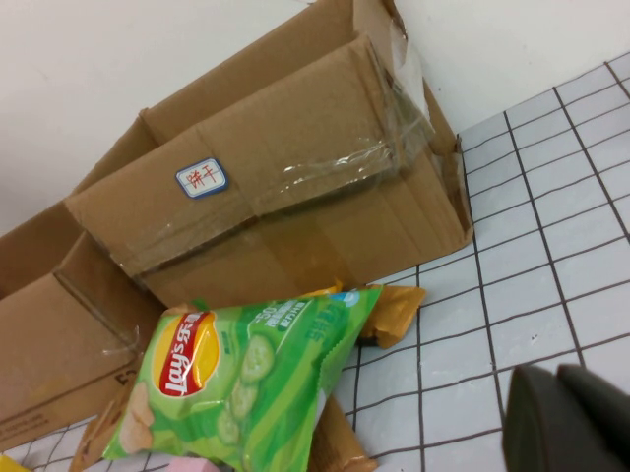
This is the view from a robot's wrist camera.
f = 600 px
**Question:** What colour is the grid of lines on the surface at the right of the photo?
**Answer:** The grid lines are black.

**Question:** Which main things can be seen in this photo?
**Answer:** Cardboard boxes, Lay's bag, brown packaging, gridded surface, wall

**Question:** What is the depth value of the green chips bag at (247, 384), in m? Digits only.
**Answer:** 0.358

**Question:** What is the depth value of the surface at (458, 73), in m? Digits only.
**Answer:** 0.569

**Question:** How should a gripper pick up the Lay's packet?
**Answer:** Gently, by an edge, without crushing it

